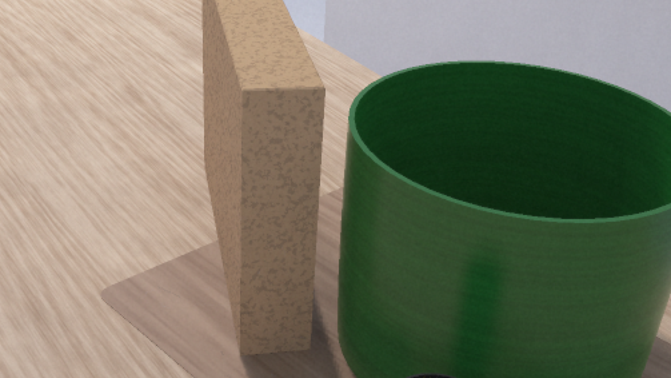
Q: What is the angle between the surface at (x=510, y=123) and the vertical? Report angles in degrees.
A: 0
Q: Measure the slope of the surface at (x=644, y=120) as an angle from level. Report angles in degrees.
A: 90
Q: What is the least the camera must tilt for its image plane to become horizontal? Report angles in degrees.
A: 60
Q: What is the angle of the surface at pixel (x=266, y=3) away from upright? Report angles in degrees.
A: 90
